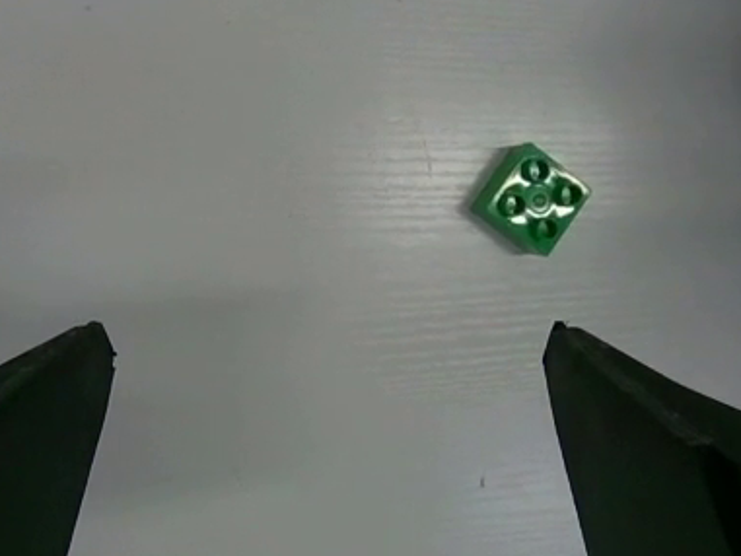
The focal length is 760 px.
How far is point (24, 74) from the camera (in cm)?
27.3
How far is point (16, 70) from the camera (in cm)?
27.3
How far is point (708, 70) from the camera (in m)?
0.316
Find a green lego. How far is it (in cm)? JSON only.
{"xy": [531, 199], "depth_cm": 29.0}
